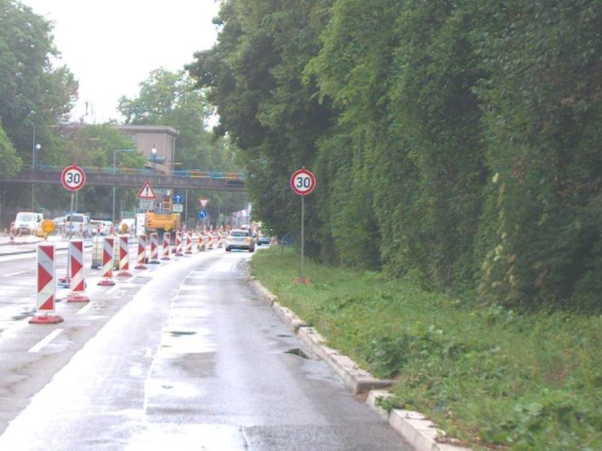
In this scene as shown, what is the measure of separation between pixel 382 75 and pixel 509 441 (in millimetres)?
25527

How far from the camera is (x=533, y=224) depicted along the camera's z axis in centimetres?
3236

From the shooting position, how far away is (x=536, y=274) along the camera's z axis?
32.8 metres

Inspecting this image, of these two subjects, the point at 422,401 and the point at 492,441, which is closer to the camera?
the point at 492,441

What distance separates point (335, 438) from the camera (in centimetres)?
1654

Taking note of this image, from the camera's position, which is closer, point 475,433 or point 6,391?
point 475,433

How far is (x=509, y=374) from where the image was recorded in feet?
62.0

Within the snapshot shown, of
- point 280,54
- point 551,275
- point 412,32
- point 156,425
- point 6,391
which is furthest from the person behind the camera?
point 280,54

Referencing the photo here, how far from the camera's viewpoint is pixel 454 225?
40.6 metres

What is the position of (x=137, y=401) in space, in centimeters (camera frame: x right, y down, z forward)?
(-142, 153, 1937)

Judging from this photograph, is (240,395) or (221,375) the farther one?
(221,375)

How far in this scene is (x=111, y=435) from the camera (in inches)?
659

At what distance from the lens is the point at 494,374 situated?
18960 millimetres

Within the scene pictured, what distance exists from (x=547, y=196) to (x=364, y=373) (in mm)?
11221

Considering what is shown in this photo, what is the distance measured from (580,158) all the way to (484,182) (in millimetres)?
8001

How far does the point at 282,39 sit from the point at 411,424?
58119 millimetres

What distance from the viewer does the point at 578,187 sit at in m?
29.8

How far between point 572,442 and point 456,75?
23.7 m

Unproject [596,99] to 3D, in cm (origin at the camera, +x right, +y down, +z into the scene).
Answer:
(377, -160, 2883)

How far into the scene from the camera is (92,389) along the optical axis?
21040 mm

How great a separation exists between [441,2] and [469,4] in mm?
493

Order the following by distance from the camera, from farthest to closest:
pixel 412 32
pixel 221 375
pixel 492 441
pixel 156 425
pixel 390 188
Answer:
pixel 390 188, pixel 412 32, pixel 221 375, pixel 156 425, pixel 492 441

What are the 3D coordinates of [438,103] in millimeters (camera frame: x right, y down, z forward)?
(2302, -2035, 37702)
